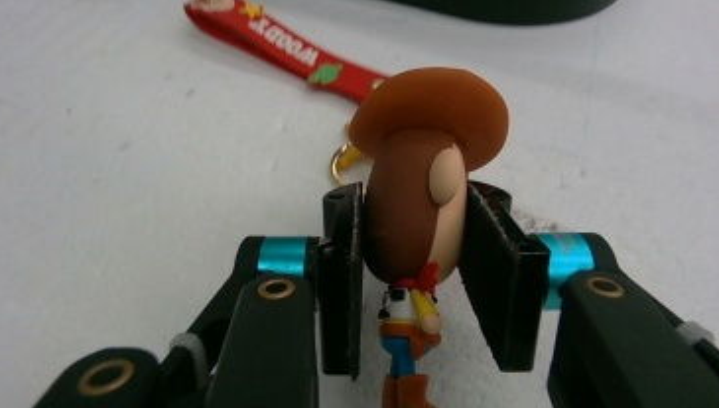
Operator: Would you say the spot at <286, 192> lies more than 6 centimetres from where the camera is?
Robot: yes
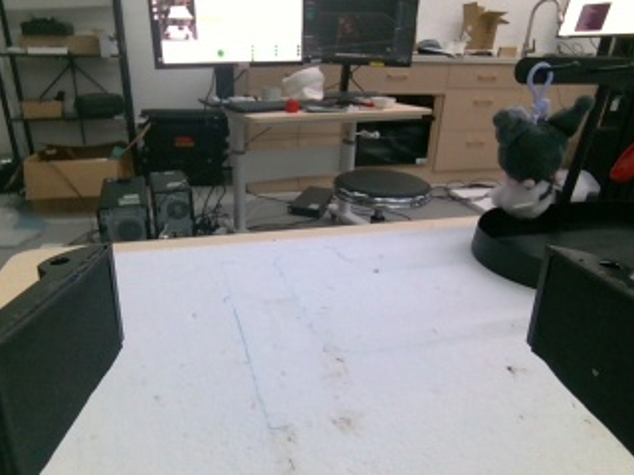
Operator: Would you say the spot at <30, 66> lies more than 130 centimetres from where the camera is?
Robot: yes
